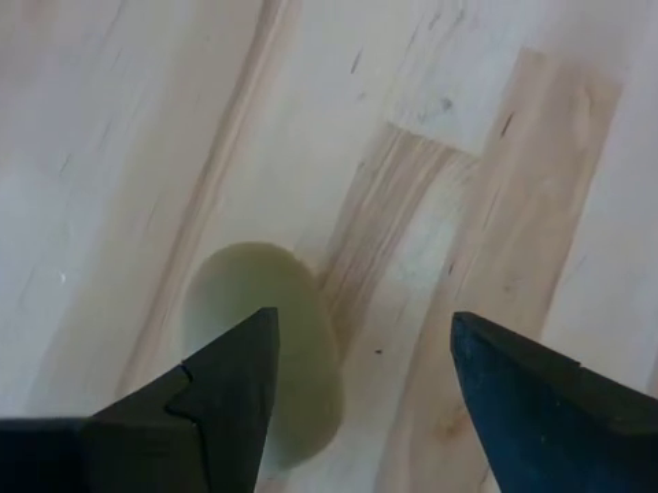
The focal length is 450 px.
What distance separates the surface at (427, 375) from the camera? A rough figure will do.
Around 158 mm.
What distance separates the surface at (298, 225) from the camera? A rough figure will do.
Around 163 mm.
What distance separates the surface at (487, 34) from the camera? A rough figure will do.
Around 169 mm.
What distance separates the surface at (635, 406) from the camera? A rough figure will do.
Around 61 mm.
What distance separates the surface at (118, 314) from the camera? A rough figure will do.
Around 160 mm.
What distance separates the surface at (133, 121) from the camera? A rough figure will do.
Around 166 mm.
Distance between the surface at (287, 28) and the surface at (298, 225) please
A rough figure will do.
About 76 mm.
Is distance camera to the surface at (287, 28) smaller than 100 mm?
No
